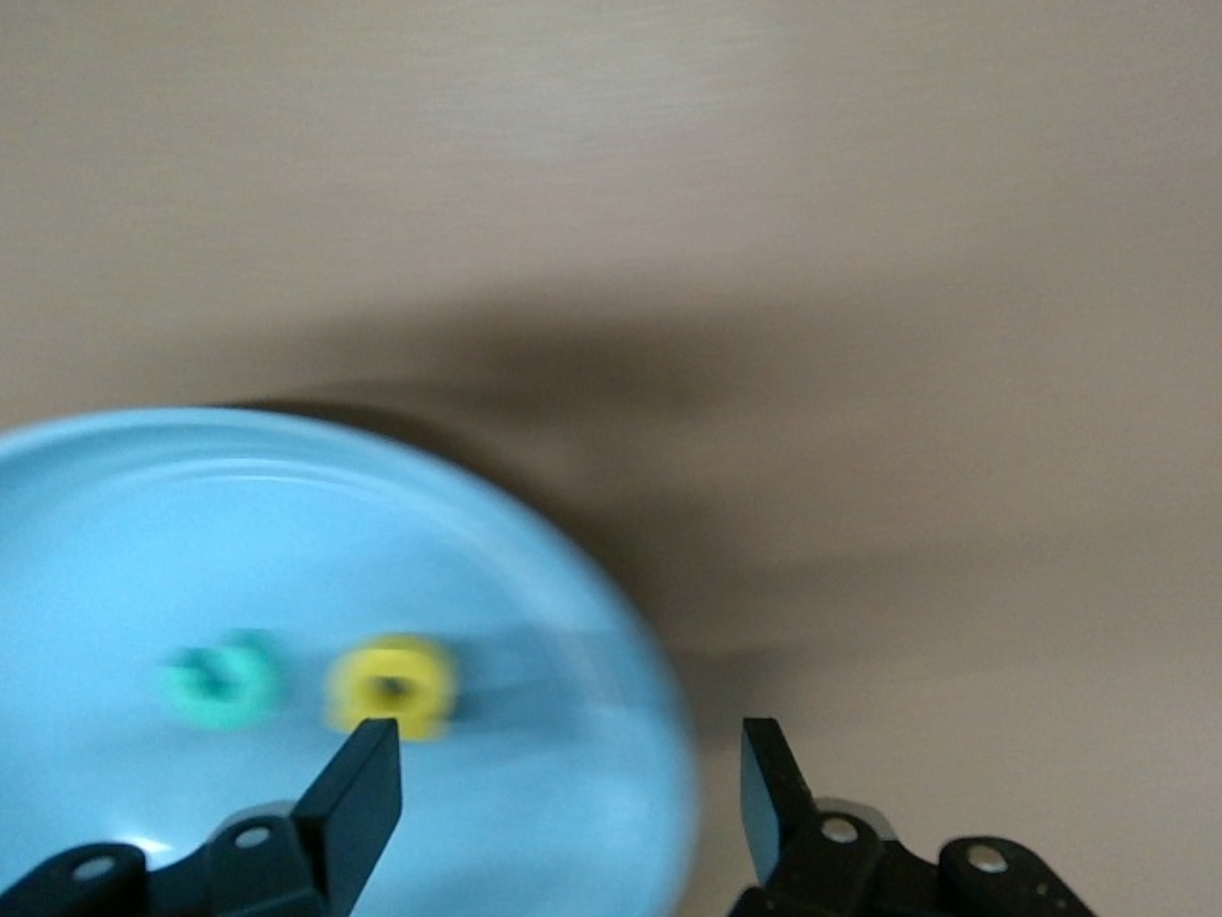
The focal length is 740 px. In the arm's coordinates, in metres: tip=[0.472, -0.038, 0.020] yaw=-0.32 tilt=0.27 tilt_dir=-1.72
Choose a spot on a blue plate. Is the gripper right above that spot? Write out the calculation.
Blue plate: pixel (115, 518)
Spot straight below the gripper: (571, 693)
Gap right in the picture ≈ -0.101 m
Gap up in the picture ≈ 0.049 m
Picture right, in the arm's axes = (cos(yaw), sin(yaw)) = (cos(-0.32), sin(-0.32)) = (0.949, -0.315)
Picture up, in the arm's axes = (-sin(yaw), cos(yaw)) = (0.315, 0.949)
Move = gap right × picture right + gap up × picture up = -0.101 × (0.949, -0.315) + 0.049 × (0.315, 0.949) = (-0.080, 0.078) m
Goal = tip + move = (0.472, -0.038) + (-0.080, 0.078) = (0.392, 0.040) m
Distance to move = √((-0.080)² + 0.078²) = 0.112 m
Lined up (within 0.02 m)? 0.112 ≥ 0.02, so no
